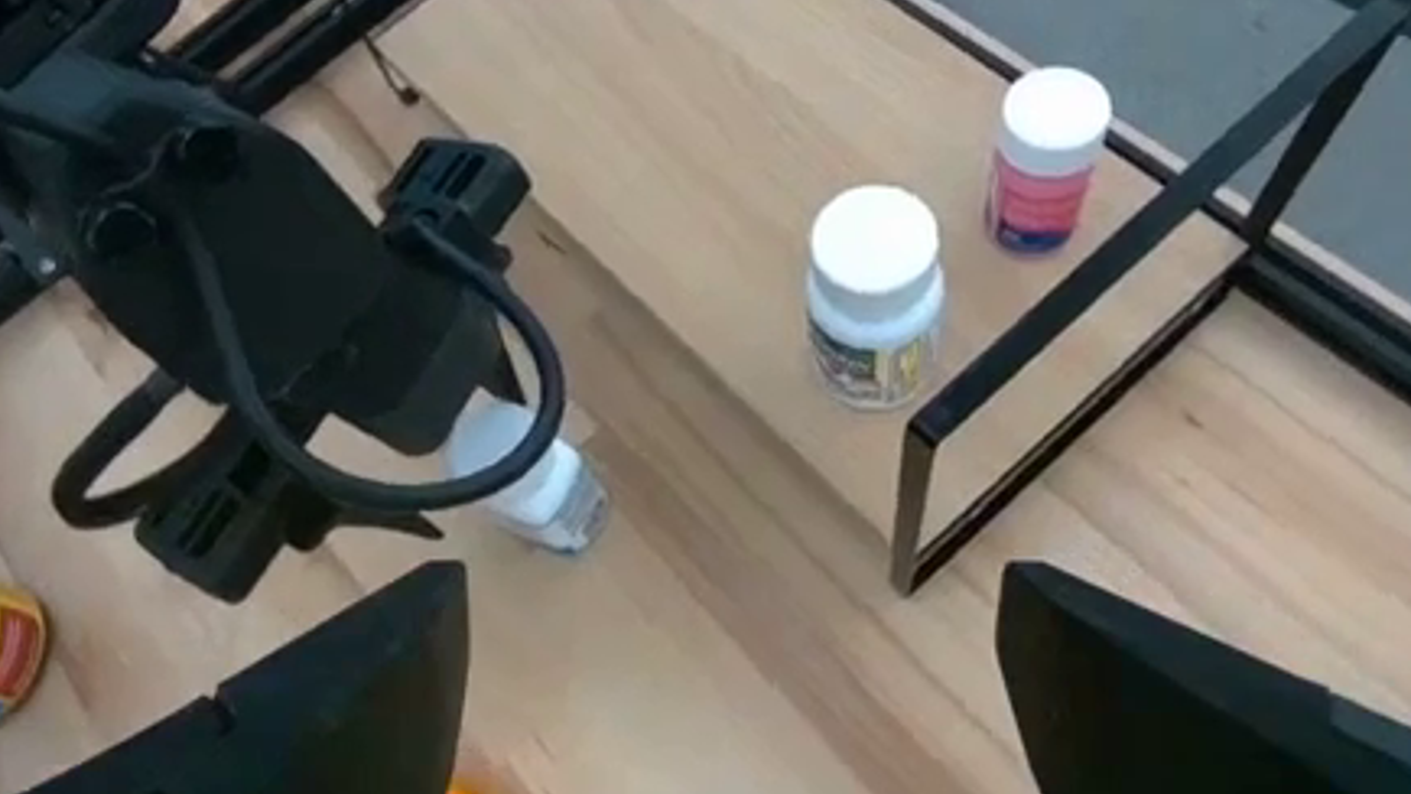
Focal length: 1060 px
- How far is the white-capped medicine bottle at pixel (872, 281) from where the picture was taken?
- The depth is 35.9 cm.
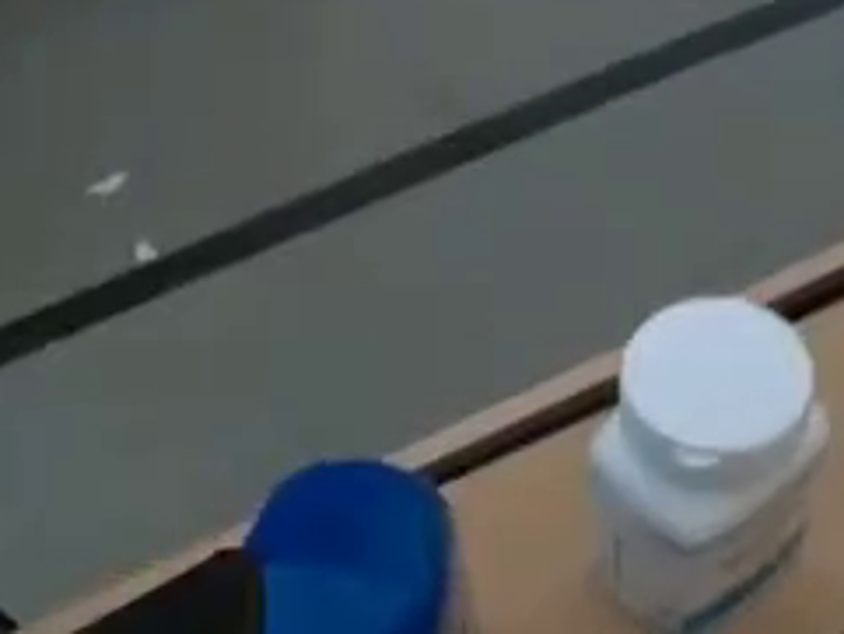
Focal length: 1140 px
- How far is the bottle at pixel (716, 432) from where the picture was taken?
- The depth is 22.2 cm.
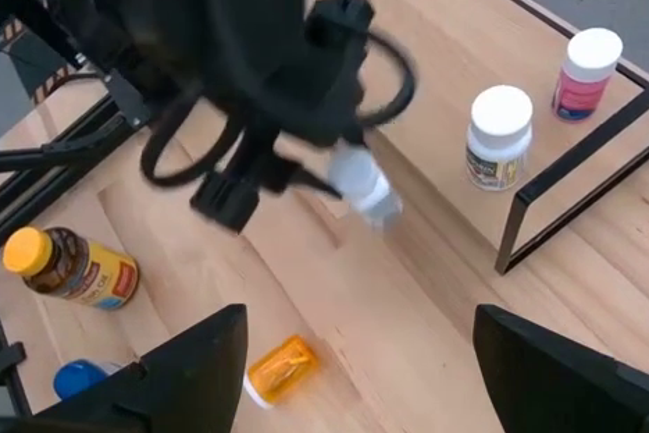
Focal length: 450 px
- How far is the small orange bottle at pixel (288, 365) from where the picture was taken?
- The depth is 43.1 cm.
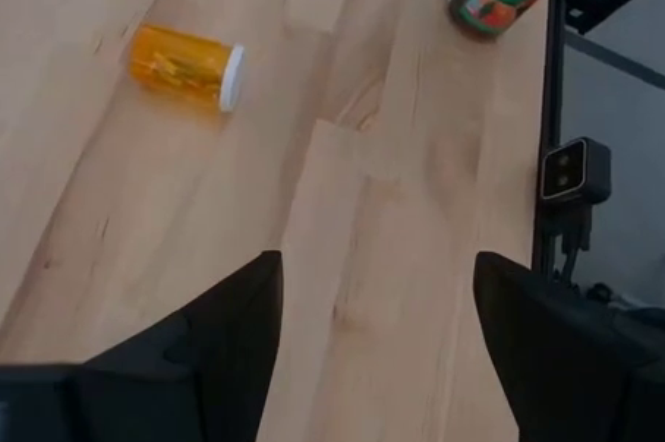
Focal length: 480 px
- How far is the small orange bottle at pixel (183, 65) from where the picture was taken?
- The depth is 30.3 cm.
